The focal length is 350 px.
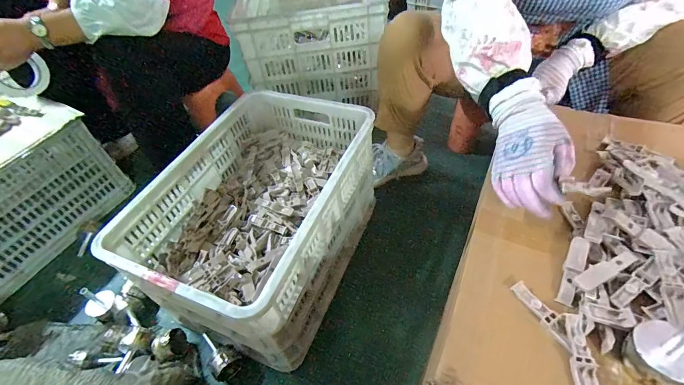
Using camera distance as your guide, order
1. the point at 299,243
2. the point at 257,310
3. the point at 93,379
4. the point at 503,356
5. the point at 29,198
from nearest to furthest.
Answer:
1. the point at 503,356
2. the point at 257,310
3. the point at 299,243
4. the point at 93,379
5. the point at 29,198

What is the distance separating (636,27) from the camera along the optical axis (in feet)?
2.140

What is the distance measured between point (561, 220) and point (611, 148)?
0.188m

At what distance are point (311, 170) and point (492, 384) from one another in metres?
0.612

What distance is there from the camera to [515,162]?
463mm

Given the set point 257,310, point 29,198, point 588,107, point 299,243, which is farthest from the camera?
point 29,198

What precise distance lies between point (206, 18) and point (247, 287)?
34.91 inches

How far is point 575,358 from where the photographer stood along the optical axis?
374 mm

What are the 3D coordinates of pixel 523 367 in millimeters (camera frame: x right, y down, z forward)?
(204, 196, 386)

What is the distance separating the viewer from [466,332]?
411mm

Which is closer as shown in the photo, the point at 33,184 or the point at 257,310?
the point at 257,310

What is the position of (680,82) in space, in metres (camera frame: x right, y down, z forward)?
(0.633, -0.206, 0.646)

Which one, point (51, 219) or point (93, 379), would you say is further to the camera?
point (51, 219)

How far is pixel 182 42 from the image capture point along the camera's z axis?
3.643ft

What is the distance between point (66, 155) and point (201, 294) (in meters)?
0.787

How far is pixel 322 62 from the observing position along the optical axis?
1.114 meters

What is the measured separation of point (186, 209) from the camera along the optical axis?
809 mm

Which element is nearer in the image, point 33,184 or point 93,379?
point 93,379

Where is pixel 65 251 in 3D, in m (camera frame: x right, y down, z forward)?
(-0.843, 0.180, 1.061)

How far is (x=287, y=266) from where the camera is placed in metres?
0.553

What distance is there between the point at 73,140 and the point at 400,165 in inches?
37.10

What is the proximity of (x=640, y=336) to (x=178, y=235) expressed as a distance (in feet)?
2.669

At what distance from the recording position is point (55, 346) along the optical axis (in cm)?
84.8
